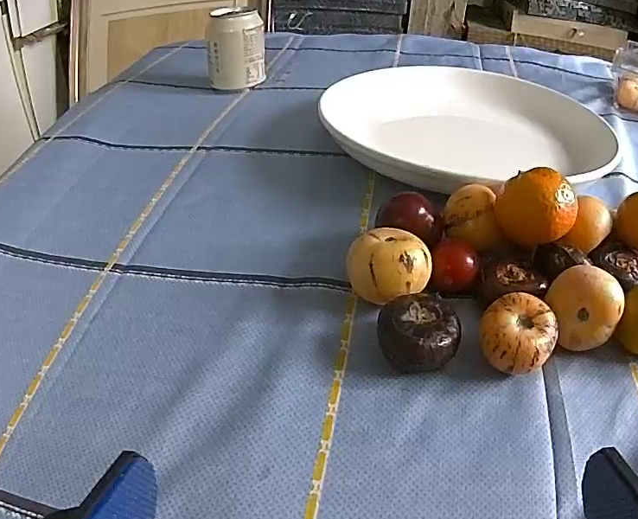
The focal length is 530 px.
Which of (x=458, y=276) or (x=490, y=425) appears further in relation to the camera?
(x=458, y=276)

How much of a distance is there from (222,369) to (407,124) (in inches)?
12.21

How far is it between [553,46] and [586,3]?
16.7 cm

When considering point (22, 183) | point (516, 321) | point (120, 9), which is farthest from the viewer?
point (120, 9)

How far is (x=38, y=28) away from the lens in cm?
137.3

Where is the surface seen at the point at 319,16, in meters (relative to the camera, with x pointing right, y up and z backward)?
(-0.012, 0.718, -1.452)

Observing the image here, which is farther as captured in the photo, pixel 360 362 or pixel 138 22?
pixel 138 22

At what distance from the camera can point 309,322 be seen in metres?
0.281

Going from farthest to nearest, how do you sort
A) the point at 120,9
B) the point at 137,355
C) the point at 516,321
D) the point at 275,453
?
the point at 120,9, the point at 137,355, the point at 516,321, the point at 275,453

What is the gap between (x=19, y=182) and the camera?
1.336ft

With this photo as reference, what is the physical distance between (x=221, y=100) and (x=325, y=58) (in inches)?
7.34

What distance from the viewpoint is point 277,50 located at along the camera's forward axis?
0.705 meters

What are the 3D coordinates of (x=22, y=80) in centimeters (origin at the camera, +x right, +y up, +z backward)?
(-90.4, 55.5, -137.0)

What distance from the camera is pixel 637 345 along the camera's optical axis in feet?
0.786

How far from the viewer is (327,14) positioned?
4.743 feet

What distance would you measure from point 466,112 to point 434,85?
0.047 meters

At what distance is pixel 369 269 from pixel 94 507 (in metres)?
0.201

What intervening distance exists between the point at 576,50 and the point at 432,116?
3.718 ft

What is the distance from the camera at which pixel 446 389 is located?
24.1 centimetres

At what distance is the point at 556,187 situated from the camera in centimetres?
26.6

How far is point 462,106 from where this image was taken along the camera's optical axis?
50.6 centimetres

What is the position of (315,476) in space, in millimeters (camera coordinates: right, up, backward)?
(-3, -89, -206)

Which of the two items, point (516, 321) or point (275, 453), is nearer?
point (275, 453)
